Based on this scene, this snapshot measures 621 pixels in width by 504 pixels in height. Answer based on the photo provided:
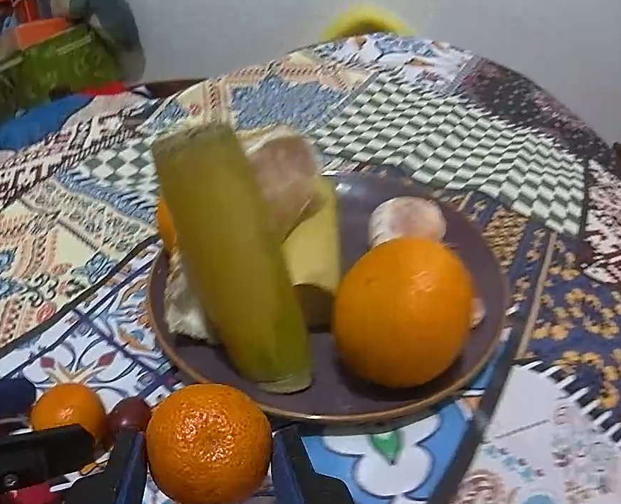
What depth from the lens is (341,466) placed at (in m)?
0.153

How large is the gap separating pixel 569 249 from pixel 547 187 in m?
0.088

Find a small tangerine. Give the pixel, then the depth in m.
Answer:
(70,409), 0.145 m

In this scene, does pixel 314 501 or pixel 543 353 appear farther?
pixel 543 353

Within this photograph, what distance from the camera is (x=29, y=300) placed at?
22.4 cm

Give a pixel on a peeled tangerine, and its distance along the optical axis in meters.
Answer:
(405, 219), 0.256 meters

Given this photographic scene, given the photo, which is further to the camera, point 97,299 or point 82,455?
point 97,299

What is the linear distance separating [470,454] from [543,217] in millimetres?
225

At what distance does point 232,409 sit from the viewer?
11.1 centimetres

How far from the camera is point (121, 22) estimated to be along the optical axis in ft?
4.577

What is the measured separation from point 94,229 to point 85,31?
1.540m

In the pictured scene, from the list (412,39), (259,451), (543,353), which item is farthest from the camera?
(412,39)

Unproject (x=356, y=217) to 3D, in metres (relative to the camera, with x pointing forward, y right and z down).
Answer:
(0.279, 0.029, -0.022)

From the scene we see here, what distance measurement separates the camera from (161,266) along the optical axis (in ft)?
0.786

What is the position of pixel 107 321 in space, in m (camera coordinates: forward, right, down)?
(0.218, -0.110, 0.036)

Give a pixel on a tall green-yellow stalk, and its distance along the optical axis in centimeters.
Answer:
(239, 251), 16.1 centimeters

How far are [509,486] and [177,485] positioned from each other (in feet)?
0.436

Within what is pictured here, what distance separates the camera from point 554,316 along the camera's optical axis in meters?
0.223

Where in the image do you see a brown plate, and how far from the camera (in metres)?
(486, 265), 0.233 metres

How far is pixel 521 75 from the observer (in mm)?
573

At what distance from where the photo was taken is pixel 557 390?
17.8 centimetres
